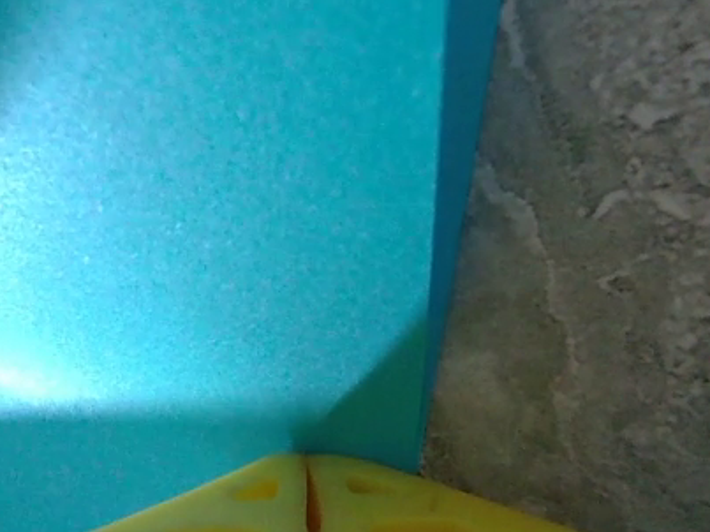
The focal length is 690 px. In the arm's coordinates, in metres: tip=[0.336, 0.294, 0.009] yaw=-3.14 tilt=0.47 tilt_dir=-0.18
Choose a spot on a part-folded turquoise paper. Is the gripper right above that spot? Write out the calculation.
Part-folded turquoise paper: pixel (120, 76)
Going straight down, the gripper lands at: (323, 483)
Gap right in the picture: about -0.022 m
Gap up in the picture: about 0.054 m
Picture right, in the arm's axes = (cos(yaw), sin(yaw)) = (cos(-3.14), sin(-3.14)) = (-1.000, -0.002)
Picture up, in the arm's axes = (-sin(yaw), cos(yaw)) = (0.002, -1.000)
Move = gap right * picture right + gap up * picture up = -0.022 * (-1.000, -0.002) + 0.054 * (0.002, -1.000) = (0.022, -0.054) m
Goal = tip + move = (0.336, 0.294) + (0.022, -0.054) = (0.358, 0.240) m
Distance to move = sqrt(0.022^2 + (-0.054)^2) = 0.058 m
Lined up (within 0.02 m)? 0.058 >= 0.02, so no
